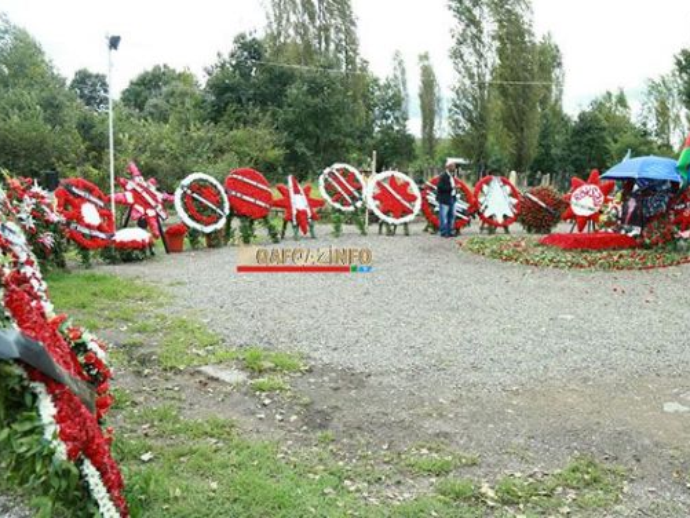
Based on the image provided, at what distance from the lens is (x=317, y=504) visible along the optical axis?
338cm

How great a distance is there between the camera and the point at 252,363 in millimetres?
5524

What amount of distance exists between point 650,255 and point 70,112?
63.2ft

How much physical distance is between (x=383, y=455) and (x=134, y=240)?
800cm

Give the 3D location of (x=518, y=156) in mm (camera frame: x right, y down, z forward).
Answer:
(8081, -4778, 29009)

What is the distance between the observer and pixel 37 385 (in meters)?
2.30

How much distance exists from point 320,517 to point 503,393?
2.23 m

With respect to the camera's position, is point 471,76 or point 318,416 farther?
point 471,76

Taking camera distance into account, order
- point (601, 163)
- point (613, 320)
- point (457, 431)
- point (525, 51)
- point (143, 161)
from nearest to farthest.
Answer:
point (457, 431) < point (613, 320) < point (143, 161) < point (525, 51) < point (601, 163)

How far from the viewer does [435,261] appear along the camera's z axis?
11.0m

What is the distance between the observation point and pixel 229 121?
82.5 feet

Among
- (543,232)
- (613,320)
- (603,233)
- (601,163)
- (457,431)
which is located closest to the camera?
(457,431)

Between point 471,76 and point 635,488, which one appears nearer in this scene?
point 635,488

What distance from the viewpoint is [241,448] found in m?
3.99

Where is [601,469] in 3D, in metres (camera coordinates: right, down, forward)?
(1.57, 1.29, 3.80)

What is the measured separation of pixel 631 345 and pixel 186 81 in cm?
3653

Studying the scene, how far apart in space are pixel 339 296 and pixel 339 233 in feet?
18.8

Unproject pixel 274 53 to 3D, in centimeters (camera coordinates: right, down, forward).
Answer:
(-329, -964, 2939)

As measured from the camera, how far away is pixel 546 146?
112ft

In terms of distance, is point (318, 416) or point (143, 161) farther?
point (143, 161)

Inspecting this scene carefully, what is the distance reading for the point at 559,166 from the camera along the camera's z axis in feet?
110

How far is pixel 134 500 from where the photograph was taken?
130 inches

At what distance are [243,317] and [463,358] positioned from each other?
8.73ft
